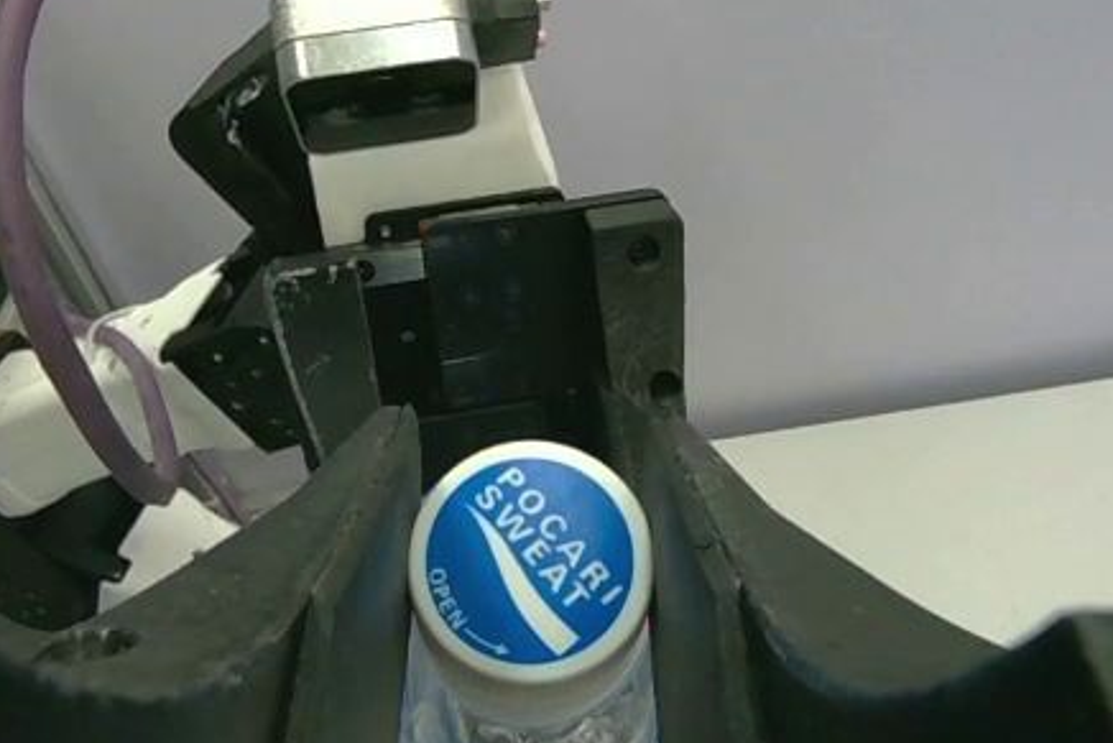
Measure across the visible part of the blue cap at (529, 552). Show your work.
Real size ≈ 2.8 cm
Edge pixels: (529, 442), (529, 685)
Size in pixels = 685 - 442 = 243 px
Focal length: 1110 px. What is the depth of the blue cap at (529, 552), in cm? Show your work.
Depth = focal length * real size / size in pixels = 1110 * 2.8 / 243 = 12.8 cm
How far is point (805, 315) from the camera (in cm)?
79.0
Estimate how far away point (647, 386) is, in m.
0.262
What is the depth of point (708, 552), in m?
0.097
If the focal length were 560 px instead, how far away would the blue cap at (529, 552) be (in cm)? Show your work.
Depth = focal length * real size / size in pixels = 560 * 2.8 / 243 = 6.5 cm
